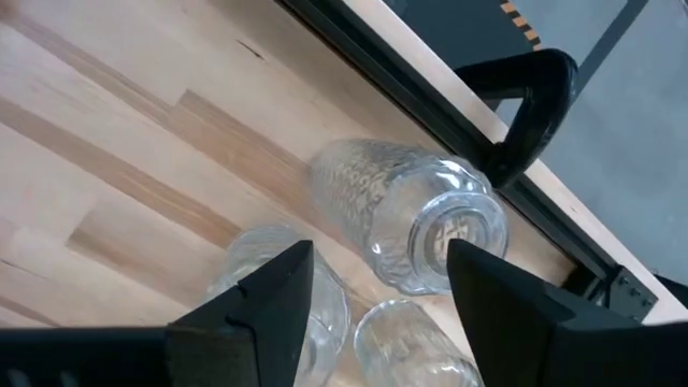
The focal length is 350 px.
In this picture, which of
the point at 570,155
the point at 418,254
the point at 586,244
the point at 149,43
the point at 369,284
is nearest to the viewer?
the point at 418,254

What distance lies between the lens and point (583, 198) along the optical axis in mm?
1410

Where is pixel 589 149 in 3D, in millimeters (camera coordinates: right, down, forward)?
(946, -172, 1370)

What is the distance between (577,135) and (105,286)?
155.5 cm

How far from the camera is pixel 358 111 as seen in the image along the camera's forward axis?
0.732 ft

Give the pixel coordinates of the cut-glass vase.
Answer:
(414,219)

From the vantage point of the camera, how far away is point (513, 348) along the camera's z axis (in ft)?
0.233

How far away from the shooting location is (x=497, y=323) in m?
0.077

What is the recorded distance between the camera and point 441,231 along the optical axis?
0.386ft

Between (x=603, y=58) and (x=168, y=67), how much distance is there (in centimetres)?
158.7

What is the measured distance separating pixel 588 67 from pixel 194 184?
1532 mm

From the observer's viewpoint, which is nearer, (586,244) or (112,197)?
(112,197)

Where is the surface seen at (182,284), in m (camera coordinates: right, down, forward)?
(-0.105, 0.057, 0.216)

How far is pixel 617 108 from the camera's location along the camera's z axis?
1364mm

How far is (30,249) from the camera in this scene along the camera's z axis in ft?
0.626

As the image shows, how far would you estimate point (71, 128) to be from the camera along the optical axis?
184 millimetres

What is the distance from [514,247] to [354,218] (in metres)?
0.194

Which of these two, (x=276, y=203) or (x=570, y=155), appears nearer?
(x=276, y=203)
